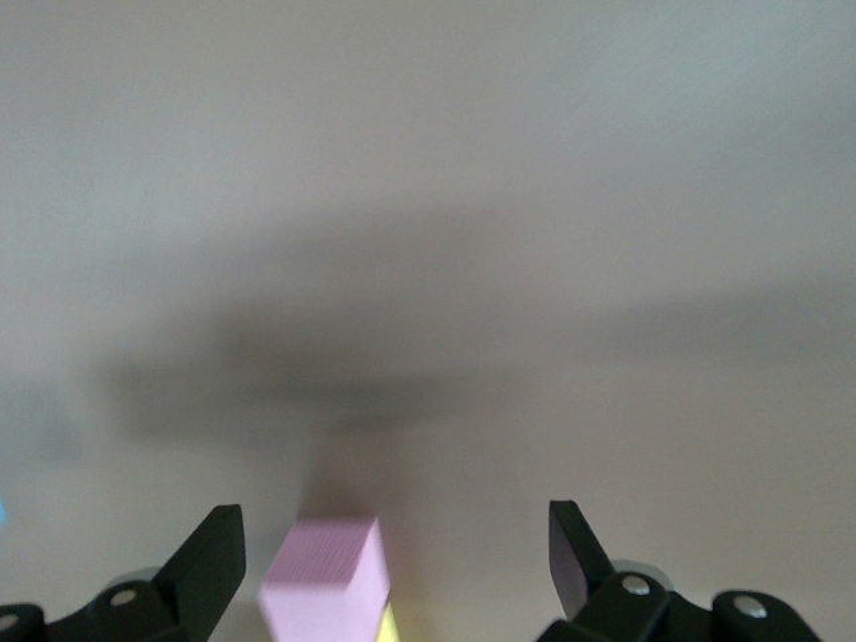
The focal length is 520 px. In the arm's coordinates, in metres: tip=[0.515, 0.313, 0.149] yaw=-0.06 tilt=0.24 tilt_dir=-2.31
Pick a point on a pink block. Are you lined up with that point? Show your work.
Pink block: pixel (328, 582)
Spot straight below the gripper: (449, 347)
Gap right in the picture ≈ -0.063 m
Gap up in the picture ≈ -0.123 m
Picture right, in the arm's axes = (cos(yaw), sin(yaw)) = (cos(-0.06), sin(-0.06)) = (0.998, -0.060)
Picture up, in the arm's axes = (-sin(yaw), cos(yaw)) = (0.060, 0.998)
Move = gap right · picture right + gap up · picture up = -0.063 · (0.998, -0.060) + (-0.123) · (0.060, 0.998) = (-0.070, -0.119) m
New position = tip + move = (0.515, 0.313) + (-0.070, -0.119) = (0.445, 0.194) m
Distance to move = √((-0.070)² + (-0.119)²) = 0.138 m
Lined up (within 0.02 m)? 0.138 ≥ 0.02, so no
